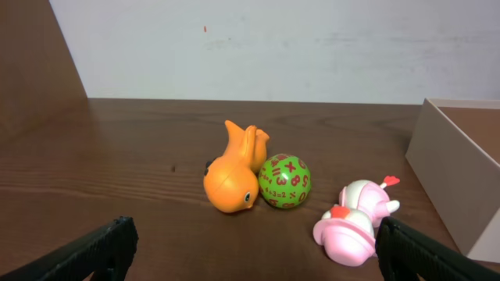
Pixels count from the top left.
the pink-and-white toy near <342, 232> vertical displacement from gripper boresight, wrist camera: 0.12 m down
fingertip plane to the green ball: 0.18 m
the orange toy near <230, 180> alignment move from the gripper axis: 0.03 m left, 0.10 m down
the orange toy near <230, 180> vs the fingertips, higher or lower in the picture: higher
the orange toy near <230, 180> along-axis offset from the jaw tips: 0.17 m
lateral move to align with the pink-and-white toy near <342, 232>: 0.09 m right
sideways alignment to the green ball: 0.04 m right
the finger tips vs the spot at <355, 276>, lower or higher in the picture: higher
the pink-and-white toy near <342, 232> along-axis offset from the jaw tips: 0.11 m
